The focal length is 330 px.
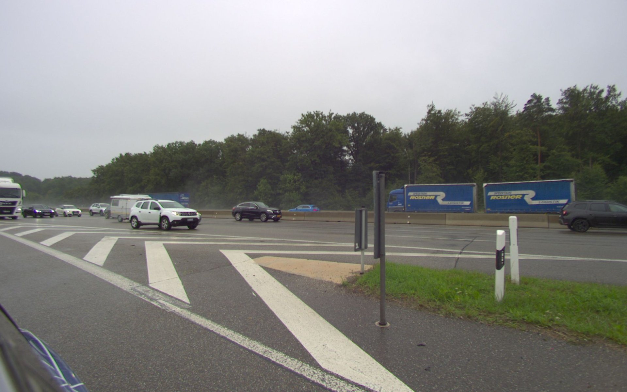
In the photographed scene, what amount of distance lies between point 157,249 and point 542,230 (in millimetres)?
21947

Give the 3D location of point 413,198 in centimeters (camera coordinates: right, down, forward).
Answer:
(1266, 39, 3916)

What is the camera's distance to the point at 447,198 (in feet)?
122

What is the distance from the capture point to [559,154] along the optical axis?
61.0 metres

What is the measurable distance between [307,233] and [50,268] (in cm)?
1030

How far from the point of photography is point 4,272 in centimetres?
673

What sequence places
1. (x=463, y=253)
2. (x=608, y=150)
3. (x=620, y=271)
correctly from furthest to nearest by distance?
(x=608, y=150) > (x=463, y=253) > (x=620, y=271)

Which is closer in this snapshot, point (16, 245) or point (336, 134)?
point (16, 245)

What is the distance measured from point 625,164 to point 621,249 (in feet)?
289

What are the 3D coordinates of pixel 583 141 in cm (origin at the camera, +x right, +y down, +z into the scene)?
(5886, -1116, 6968)

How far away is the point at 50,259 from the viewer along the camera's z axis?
8.18m

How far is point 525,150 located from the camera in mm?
58998

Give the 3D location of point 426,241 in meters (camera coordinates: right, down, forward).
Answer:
(4.09, 1.58, 11.33)

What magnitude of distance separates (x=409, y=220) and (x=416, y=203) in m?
15.3

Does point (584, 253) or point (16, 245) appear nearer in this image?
point (584, 253)

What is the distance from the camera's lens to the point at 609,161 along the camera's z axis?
69050 mm

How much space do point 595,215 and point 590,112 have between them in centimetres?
6818

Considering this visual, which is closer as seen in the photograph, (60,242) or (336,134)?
(60,242)

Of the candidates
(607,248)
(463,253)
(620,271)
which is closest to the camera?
(620,271)

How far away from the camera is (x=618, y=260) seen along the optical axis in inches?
271

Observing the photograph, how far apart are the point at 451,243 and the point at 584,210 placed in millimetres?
11123

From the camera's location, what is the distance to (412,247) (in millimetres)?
9564

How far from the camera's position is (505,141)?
75.0 meters
